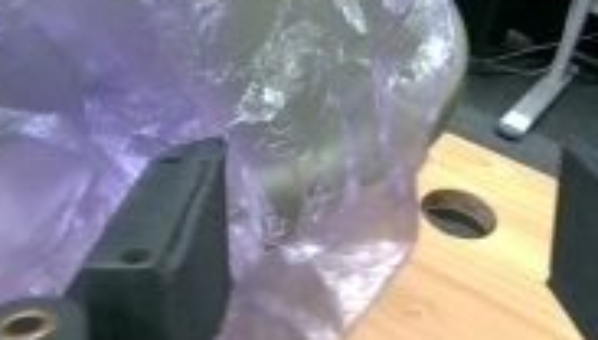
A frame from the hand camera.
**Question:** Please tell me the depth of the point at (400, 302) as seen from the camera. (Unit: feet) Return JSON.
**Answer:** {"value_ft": 1.3}

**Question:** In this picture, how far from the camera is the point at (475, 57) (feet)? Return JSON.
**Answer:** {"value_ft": 6.5}

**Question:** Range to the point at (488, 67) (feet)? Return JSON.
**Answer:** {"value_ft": 6.7}

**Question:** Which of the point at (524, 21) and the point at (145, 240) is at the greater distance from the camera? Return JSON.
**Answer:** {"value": "point at (524, 21)"}

